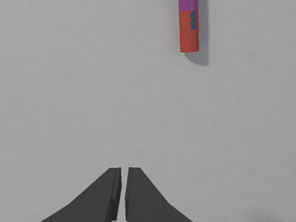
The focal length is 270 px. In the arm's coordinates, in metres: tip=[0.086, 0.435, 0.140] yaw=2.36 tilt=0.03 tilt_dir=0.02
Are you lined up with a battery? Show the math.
Battery: pixel (188, 25)
Spot straight below the gripper: (138, 103)
Gap right in the picture ≈ 0.038 m
Gap up in the picture ≈ 0.062 m
Picture right, in the arm's axes = (cos(yaw), sin(yaw)) = (cos(2.36), sin(2.36)) = (-0.710, 0.704)
Picture up, in the arm's axes = (-sin(yaw), cos(yaw)) = (-0.704, -0.710)
Move = gap right × picture right + gap up × picture up = 0.038 × (-0.710, 0.704) + 0.062 × (-0.704, -0.710) = (-0.071, -0.017) m
Target = tip + move = (0.086, 0.435) + (-0.071, -0.017) = (0.015, 0.418) m
Length of the move = √((-0.071)² + (-0.017)²) = 0.073 m
Lined up (within 0.02 m)? 0.073 ≥ 0.02, so no
